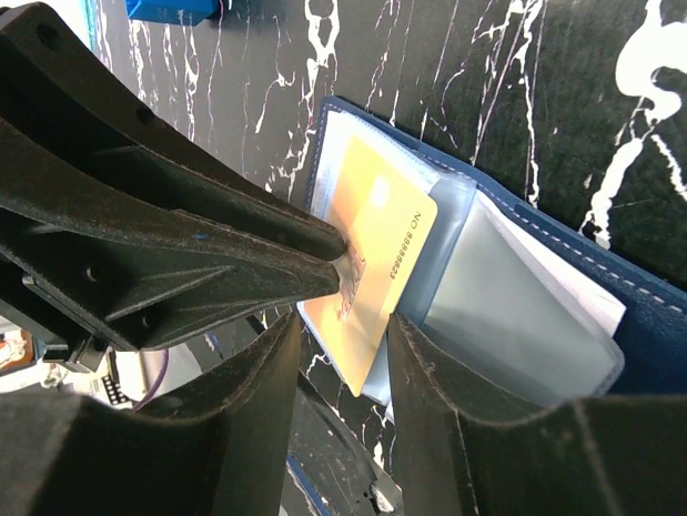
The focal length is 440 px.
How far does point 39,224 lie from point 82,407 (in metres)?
0.113

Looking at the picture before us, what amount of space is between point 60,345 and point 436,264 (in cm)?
13.3

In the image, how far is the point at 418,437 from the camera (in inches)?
3.33

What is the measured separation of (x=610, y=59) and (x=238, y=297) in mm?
130

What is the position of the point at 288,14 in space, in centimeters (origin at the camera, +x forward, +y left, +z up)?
(19.3, 2.4, 10.7)

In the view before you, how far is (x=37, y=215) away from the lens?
11.0cm

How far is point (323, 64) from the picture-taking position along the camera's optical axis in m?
0.178

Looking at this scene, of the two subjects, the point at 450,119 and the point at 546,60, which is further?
the point at 450,119

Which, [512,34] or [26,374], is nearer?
[512,34]

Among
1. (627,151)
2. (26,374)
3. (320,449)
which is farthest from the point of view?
(26,374)

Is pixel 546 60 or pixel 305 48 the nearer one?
pixel 546 60

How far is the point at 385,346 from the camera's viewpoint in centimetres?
15.4

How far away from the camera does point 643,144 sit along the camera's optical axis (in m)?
0.092

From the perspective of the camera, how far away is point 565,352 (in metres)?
0.107

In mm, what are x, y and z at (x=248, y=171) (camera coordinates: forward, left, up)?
(254, 55, 50)

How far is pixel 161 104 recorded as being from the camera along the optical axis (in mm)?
371

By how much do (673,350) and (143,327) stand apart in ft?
0.527

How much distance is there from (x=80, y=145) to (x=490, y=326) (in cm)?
13.7

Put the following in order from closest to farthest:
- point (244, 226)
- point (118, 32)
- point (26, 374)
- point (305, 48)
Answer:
point (244, 226)
point (305, 48)
point (118, 32)
point (26, 374)

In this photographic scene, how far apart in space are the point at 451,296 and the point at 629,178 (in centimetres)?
5.8

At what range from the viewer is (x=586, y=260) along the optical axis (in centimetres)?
10.2

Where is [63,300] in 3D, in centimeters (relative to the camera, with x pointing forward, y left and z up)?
(13.5, 8.7, -1.3)

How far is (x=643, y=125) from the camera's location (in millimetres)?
92
